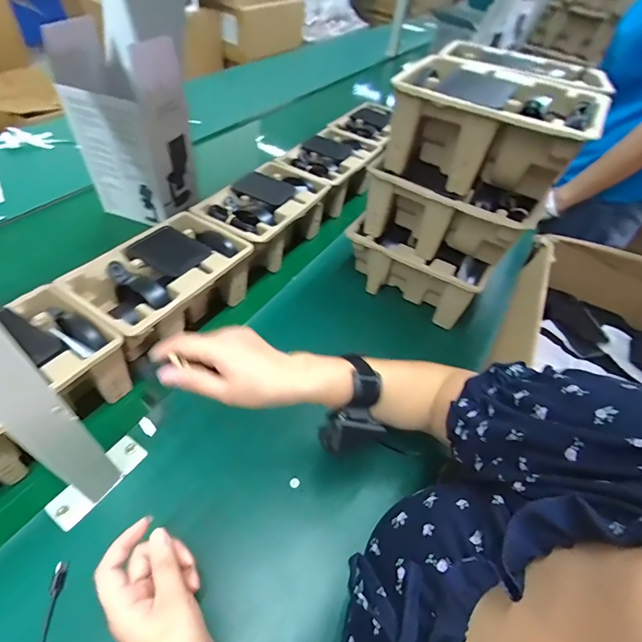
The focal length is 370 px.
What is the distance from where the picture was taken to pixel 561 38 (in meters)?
1.418

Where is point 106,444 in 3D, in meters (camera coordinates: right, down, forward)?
(-0.276, 0.159, 0.480)

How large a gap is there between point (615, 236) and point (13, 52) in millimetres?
2455

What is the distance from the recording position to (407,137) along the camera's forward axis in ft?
1.550

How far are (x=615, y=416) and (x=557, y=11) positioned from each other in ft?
6.072

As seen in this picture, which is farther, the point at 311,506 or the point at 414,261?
the point at 414,261

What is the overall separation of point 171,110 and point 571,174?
0.872 m

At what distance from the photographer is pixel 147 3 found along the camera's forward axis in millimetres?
610

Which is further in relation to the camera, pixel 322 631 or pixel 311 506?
pixel 311 506

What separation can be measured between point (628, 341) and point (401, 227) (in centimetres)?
53.0

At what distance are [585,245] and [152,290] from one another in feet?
2.590

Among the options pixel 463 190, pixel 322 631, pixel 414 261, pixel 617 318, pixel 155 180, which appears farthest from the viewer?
pixel 617 318

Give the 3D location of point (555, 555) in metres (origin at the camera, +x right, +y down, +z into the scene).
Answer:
(0.123, 0.123, 0.196)

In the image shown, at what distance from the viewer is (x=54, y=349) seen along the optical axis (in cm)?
42.1

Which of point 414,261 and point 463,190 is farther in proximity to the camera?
point 414,261

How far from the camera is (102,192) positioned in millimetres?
716

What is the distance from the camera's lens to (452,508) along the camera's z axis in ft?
0.880

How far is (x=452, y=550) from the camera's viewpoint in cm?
24.0

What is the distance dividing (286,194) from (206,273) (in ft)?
0.838

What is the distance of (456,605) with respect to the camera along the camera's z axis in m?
0.206

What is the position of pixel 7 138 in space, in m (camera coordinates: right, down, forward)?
(-0.738, -0.429, 0.877)

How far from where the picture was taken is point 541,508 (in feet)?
0.647

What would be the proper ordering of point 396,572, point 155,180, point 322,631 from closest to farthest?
point 396,572, point 322,631, point 155,180
